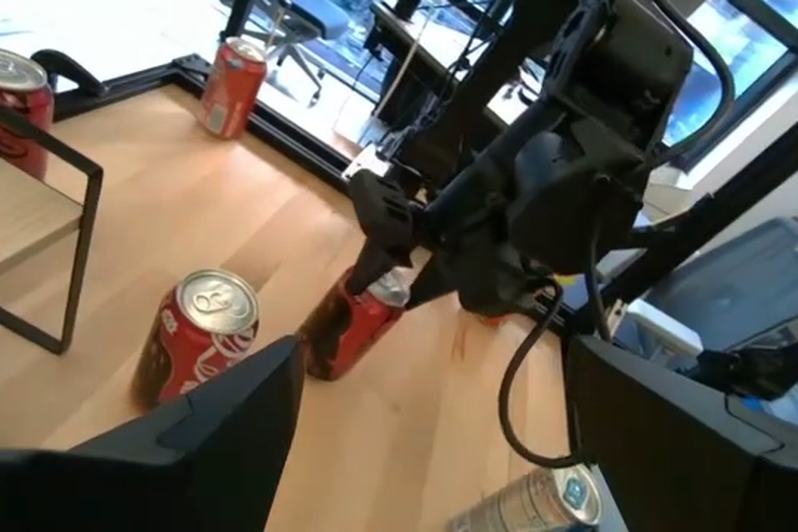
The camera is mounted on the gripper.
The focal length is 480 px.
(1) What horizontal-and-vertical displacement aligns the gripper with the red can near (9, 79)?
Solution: left: 30cm, up: 7cm
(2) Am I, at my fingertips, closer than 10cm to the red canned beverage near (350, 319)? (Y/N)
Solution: N
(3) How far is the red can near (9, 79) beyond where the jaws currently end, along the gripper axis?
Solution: 28cm
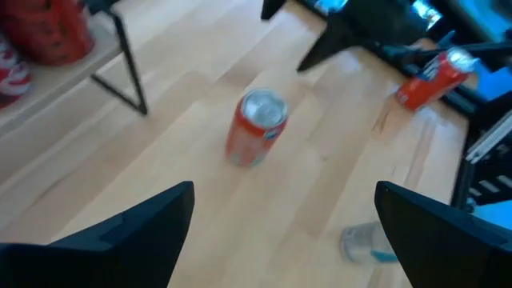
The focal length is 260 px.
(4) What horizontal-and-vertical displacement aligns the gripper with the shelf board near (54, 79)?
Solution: left: 19cm, up: 3cm
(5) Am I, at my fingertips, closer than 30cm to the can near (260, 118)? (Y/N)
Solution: Y
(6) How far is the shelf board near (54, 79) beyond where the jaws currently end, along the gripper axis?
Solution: 14cm
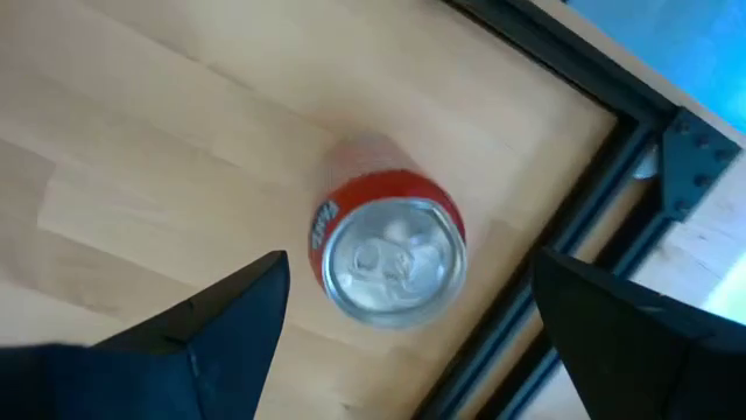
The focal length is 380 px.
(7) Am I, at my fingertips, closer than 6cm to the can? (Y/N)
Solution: Y
